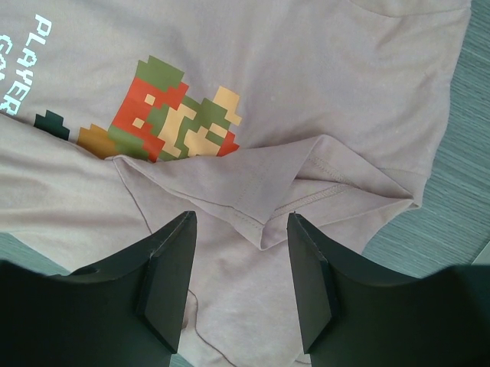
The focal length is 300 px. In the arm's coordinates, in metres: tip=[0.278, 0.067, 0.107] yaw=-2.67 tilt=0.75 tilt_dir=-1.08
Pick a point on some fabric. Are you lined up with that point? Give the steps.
Fabric: at (320, 121)
Spot straight below the gripper: (243, 194)
Gap right in the picture ≈ 0.056 m
Gap up in the picture ≈ 0.055 m
Picture right, in the arm's axes = (cos(yaw), sin(yaw)) = (cos(-2.67), sin(-2.67)) = (-0.891, -0.454)
Picture up, in the arm's axes = (-sin(yaw), cos(yaw)) = (0.454, -0.891)
Move = gap right × picture right + gap up × picture up = 0.056 × (-0.891, -0.454) + 0.055 × (0.454, -0.891) = (-0.025, -0.074) m
New position = tip + move = (0.278, 0.067) + (-0.025, -0.074) = (0.253, -0.007) m
Length of the move = √((-0.025)² + (-0.074)²) = 0.078 m
Lined up (within 0.02 m)? 0.078 ≥ 0.02, so no
